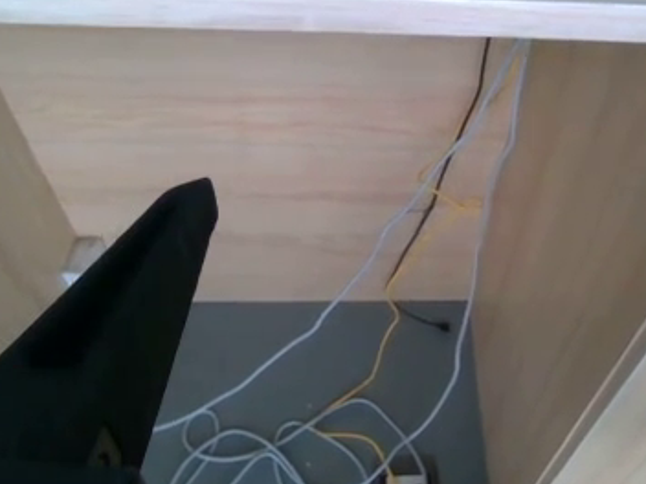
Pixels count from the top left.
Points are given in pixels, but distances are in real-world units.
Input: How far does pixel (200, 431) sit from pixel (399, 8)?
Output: 100.7 cm
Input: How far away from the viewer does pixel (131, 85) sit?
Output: About 90.0 cm.
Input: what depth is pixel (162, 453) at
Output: The depth is 111.9 cm.
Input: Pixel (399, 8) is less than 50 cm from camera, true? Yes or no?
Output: Yes.
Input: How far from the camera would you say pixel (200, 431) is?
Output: Pixel (200, 431) sits about 113.2 cm away.
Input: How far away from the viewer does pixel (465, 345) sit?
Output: I'd estimate 117.4 cm.
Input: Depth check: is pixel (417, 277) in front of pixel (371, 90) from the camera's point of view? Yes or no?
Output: No.
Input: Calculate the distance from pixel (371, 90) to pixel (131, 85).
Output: My estimate is 34.4 cm.
